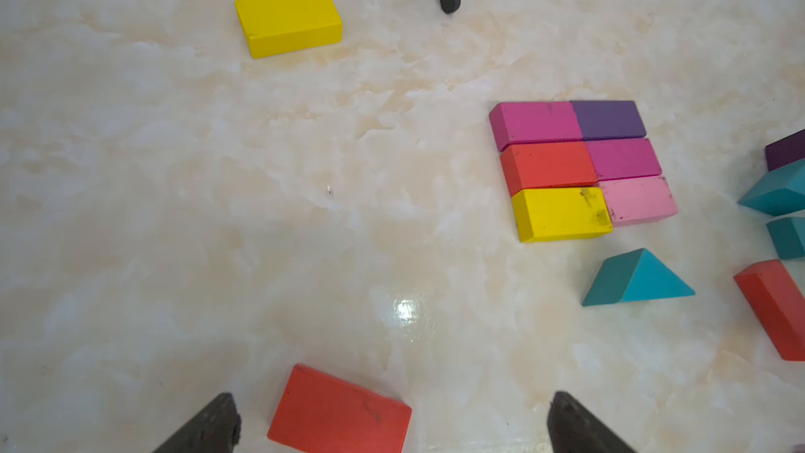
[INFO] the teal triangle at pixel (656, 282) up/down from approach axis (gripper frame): Down 21 mm.
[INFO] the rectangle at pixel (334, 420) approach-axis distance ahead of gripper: 32 mm.
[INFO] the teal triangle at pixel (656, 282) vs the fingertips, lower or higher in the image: Higher.
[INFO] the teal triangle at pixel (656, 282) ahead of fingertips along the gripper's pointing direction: 91 mm.
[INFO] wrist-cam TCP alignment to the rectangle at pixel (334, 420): Left 28 mm, down 50 mm.
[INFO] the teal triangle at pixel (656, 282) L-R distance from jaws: Right 151 mm.
